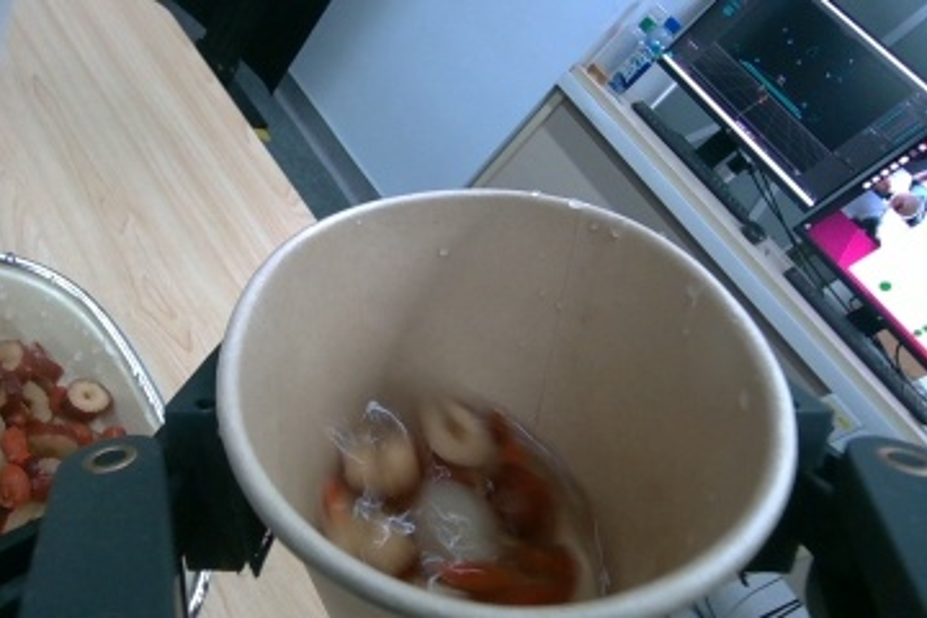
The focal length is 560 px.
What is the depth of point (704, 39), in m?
1.566
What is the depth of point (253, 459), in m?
0.062
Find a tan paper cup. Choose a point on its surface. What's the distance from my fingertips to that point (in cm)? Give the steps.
Where the fingertips would meet: pixel (464, 351), depth ≈ 11.2 cm
Tan paper cup: pixel (508, 299), depth ≈ 11.4 cm
Forward = object depth - fingertip depth = 11.4 - 11.2 = 0.2 cm
Right of the fingertips ≈ 0.9 cm
Down from the fingertips ≈ -1.0 cm
Straight-line distance = sqrt(forward^2 + right^2 + down^2) = sqrt(0.2^2 + 0.9^2 + (-1.0)^2) = 1.4 cm
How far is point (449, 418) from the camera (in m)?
0.129
